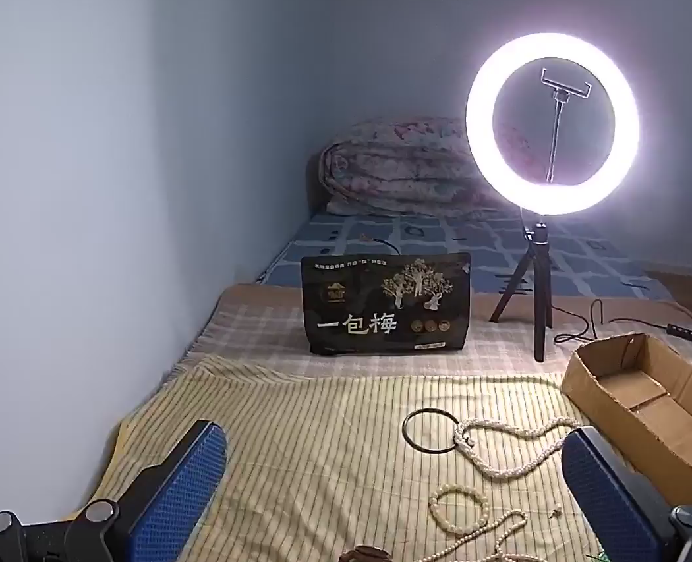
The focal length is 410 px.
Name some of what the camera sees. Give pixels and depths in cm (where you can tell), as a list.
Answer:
- dark bangle [432,432]
- folded quilt [395,165]: 126.9 cm
- tripod [541,274]: 55.8 cm
- thin pearl strand [476,554]
- thick pearl necklace [509,445]
- black printed bag [389,304]: 56.9 cm

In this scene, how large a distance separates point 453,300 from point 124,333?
449 mm

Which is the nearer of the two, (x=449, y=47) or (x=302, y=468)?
(x=302, y=468)

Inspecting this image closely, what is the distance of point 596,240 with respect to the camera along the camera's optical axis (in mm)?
1170

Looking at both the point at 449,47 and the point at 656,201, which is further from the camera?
the point at 656,201

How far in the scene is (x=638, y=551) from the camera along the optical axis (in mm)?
52

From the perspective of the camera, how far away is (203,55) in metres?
0.577

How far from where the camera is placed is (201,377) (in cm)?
52.3

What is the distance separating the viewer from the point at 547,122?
0.485 meters

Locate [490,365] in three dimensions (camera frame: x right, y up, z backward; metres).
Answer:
(0.205, -0.120, -0.546)

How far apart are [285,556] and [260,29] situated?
3.127 feet

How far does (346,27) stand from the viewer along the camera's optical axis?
4.951ft

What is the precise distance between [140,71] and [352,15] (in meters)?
1.394

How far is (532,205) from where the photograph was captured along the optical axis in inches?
20.49

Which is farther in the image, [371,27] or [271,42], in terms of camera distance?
[371,27]

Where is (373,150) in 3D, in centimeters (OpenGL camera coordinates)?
(8.1, 41.8, -125.4)

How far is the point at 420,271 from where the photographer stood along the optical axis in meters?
0.553

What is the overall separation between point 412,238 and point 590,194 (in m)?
0.647
